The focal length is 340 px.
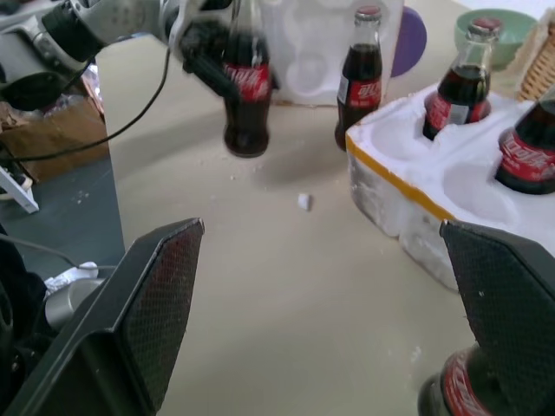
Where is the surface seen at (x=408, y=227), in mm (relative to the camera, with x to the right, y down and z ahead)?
(128, 19, 326)

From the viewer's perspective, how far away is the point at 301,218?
0.411 m

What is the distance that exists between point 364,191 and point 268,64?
6.46 inches

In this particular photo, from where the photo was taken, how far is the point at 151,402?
6.5 centimetres

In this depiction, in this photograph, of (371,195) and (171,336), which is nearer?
(171,336)

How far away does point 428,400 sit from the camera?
25.1 centimetres

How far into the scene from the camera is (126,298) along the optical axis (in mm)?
60

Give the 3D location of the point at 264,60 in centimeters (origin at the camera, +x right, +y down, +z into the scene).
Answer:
(-0.9, -14.4, 33.4)

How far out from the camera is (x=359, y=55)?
1.240ft

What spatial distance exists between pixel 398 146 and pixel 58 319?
1.490 feet

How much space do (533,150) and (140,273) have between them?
12.91 inches

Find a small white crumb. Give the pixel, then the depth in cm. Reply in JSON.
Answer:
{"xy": [303, 201], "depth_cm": 42.8}

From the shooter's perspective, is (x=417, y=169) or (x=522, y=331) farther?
(x=417, y=169)

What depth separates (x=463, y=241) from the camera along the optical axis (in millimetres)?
90

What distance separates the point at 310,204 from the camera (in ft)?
1.396

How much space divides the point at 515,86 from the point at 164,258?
22.83 inches

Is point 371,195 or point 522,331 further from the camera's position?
point 371,195

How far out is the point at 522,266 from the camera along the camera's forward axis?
0.067m
